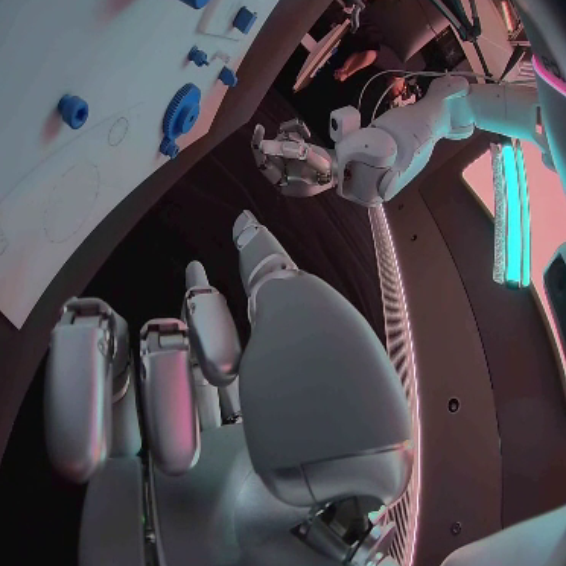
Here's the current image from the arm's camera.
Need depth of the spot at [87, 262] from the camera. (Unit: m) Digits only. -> 0.183
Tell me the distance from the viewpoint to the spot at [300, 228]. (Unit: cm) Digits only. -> 127.2
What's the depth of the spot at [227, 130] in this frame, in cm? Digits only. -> 51.1
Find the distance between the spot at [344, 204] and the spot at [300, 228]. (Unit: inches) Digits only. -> 42.6
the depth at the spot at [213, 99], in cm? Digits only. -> 28.4
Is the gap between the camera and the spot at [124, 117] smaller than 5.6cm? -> No.
